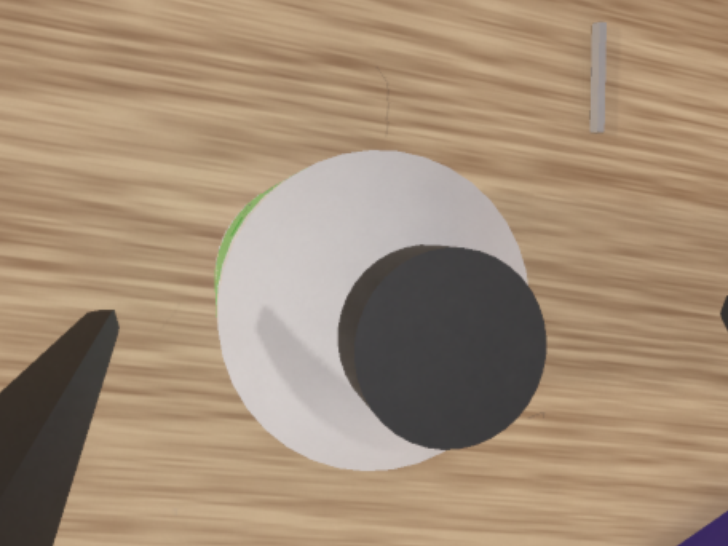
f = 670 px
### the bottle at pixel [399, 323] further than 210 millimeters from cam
no

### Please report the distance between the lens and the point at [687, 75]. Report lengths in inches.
10.4 inches

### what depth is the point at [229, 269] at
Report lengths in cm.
13.3 centimeters

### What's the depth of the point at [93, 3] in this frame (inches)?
8.4 inches

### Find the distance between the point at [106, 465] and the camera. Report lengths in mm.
226 millimeters

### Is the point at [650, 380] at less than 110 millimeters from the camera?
no

